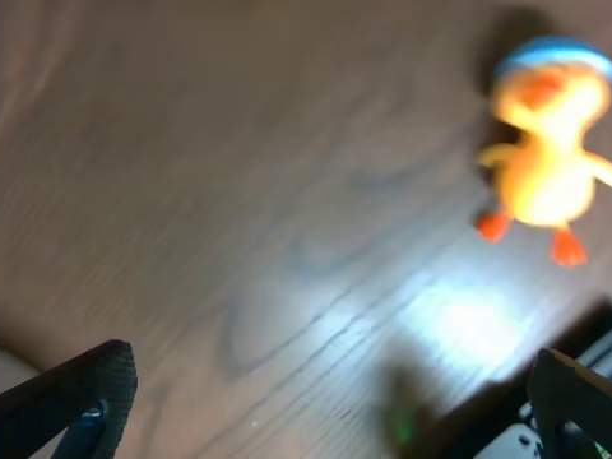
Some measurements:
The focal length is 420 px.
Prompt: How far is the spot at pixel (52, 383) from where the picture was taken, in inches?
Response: About 3 inches.

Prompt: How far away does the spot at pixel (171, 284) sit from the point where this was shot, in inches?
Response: About 12 inches.

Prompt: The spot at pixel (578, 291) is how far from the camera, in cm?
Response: About 29 centimeters.

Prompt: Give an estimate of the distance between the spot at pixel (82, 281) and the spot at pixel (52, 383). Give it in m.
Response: About 0.26 meters.

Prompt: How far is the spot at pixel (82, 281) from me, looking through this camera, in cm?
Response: About 30 centimeters.

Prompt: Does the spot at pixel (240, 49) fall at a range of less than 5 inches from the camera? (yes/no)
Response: No.

